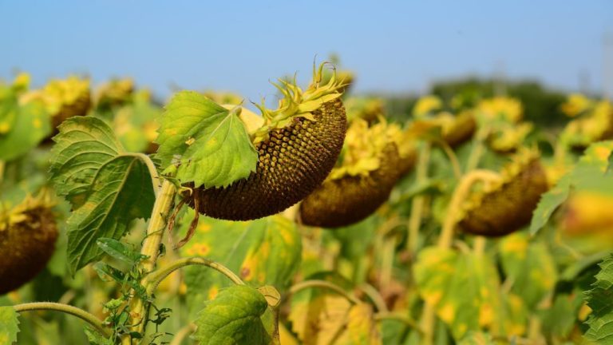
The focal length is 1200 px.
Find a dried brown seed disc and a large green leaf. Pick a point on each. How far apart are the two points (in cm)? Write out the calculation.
Dried brown seed disc: at (281, 168), depth ≈ 131.6 cm
Large green leaf: at (98, 185), depth ≈ 141.9 cm
Difference across the image ≈ 22.0 cm
Depth difference = 141.9 − 131.6 = 10.3 cm
Straight-line distance = √(difference across the image² + depth difference²) = √(22.0² + 10.3²) = 24.3 cm
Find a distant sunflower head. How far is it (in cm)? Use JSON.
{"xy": [356, 178], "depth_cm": 174.3}
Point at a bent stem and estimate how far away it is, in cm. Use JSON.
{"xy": [182, 263], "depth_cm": 130.6}
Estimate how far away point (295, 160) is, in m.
1.323
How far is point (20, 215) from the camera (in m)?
1.677
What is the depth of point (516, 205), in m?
2.097
